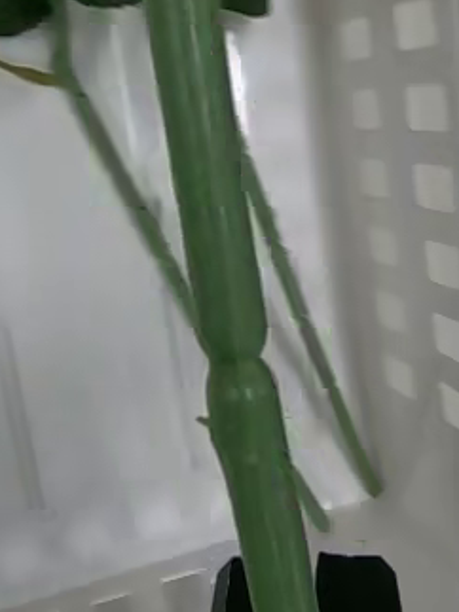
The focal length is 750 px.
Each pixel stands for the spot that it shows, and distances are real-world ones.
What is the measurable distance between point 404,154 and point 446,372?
73mm

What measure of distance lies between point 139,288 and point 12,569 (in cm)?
11.0

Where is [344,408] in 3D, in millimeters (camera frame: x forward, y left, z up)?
(301, -46, -40)

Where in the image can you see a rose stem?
(198, 169)

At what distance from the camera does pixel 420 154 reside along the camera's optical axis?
22.7 centimetres

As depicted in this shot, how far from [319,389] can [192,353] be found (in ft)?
0.18

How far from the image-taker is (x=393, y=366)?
280mm

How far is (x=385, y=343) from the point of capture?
0.28m

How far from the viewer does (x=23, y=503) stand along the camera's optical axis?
11.11 inches

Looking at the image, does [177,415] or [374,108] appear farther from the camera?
[177,415]

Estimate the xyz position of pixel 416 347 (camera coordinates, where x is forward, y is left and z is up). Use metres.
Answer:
(0.260, -0.065, -0.014)

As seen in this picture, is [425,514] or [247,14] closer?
[247,14]

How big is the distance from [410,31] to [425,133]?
1.24 inches

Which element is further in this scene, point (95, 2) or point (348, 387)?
point (348, 387)

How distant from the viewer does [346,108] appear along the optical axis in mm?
265

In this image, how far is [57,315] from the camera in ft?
0.89

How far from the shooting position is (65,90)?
252 mm

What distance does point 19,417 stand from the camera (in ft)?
0.90
